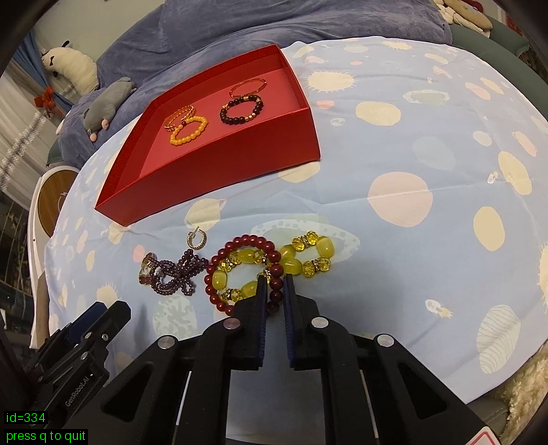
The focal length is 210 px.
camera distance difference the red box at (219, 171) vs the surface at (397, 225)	0.040m
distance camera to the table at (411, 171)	0.133m
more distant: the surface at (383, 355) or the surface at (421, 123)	The surface at (421, 123)
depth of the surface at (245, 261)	0.143m
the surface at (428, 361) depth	0.080m
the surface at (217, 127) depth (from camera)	0.235m
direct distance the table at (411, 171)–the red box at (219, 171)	0.150m
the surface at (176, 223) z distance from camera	0.183m
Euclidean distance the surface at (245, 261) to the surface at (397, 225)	0.105m
